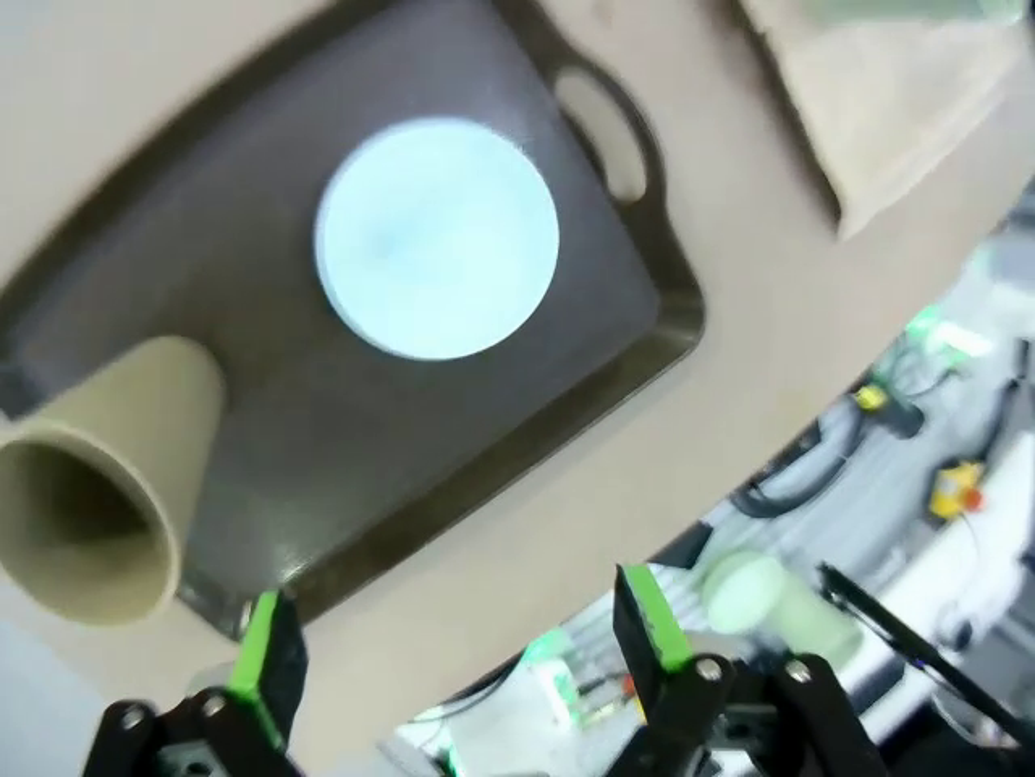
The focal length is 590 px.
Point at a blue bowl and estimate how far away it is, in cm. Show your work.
Pixel: (435, 237)
Edges: (314, 238), (558, 238)
Apparent size = 558 − 314 = 244 px
True size ≈ 11.7 cm
Distance = focal length × true size ÷ apparent size = 590 × 11.7 ÷ 244 = 28.3 cm
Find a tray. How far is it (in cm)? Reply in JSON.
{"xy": [536, 407], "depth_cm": 37.4}
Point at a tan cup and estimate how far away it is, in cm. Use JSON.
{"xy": [104, 486], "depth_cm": 24.1}
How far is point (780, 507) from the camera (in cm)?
66.9
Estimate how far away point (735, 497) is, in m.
0.64
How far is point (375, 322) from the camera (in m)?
0.27
